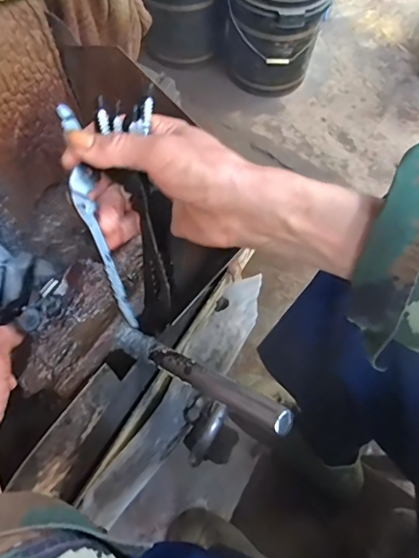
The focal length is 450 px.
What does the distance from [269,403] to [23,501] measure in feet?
0.528

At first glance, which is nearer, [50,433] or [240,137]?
[50,433]

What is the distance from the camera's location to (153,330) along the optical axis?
55.0 cm

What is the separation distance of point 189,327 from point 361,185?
1.261 meters

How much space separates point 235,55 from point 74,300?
1.579 metres

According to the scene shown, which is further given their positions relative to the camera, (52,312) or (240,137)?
(240,137)

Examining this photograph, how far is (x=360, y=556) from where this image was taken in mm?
649

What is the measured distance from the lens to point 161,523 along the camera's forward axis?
1.143 metres

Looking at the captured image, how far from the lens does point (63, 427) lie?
372mm

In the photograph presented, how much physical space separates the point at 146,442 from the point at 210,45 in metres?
1.618

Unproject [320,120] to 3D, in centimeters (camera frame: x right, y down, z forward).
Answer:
(43.6, -62.4, 169.8)

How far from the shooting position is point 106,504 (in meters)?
0.517

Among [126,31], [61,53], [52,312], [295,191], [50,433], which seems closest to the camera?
[295,191]

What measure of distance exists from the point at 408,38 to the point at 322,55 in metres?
0.433

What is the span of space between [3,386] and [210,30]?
65.89 inches

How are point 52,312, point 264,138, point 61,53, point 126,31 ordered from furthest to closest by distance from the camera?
point 264,138, point 126,31, point 61,53, point 52,312

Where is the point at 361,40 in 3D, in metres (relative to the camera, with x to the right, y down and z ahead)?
(0.693, -1.086, 1.940)

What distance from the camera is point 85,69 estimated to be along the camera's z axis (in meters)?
0.497

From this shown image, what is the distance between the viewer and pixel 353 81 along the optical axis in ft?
5.944

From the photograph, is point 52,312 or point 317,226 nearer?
point 317,226

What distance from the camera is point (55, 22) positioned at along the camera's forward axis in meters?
0.474

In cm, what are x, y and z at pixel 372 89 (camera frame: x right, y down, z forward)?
(67.3, -78.3, 177.7)

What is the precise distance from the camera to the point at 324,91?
179.9 centimetres
